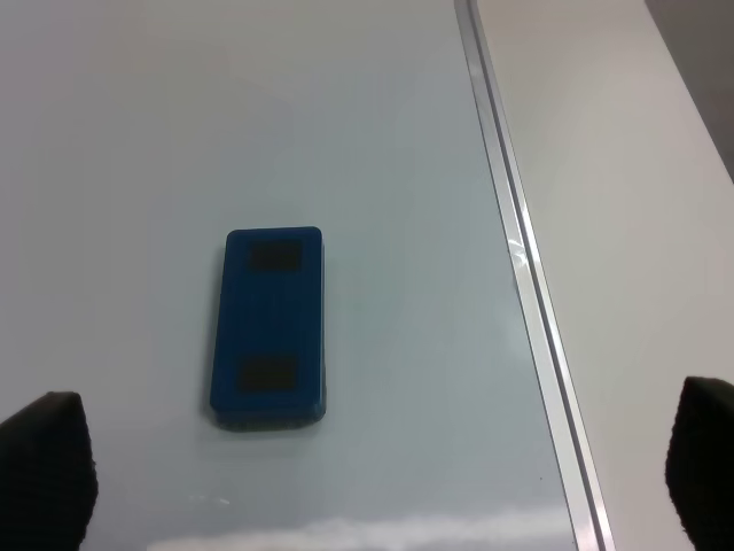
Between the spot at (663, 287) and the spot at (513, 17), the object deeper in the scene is the spot at (513, 17).
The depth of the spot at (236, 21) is 56.5 cm.
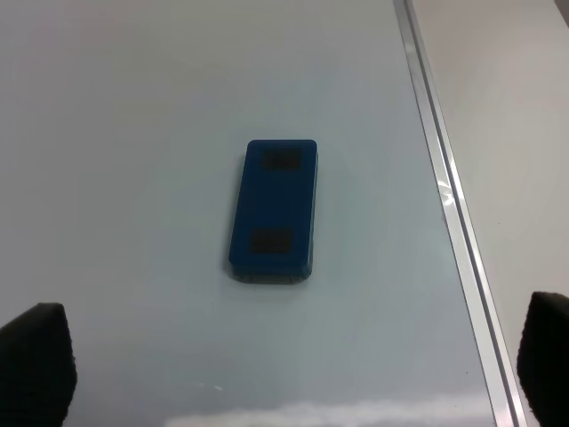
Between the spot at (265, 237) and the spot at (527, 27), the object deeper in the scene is the spot at (527, 27).
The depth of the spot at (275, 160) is 41.5 cm.
